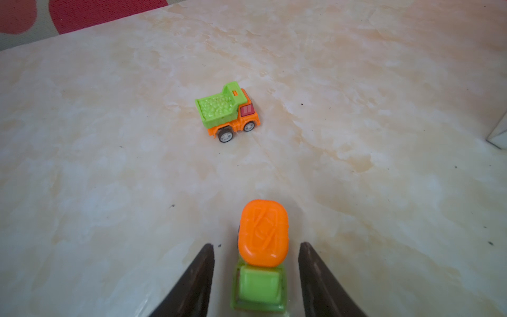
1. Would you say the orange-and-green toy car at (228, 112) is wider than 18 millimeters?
Yes.
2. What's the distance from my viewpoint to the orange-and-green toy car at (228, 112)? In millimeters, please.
138
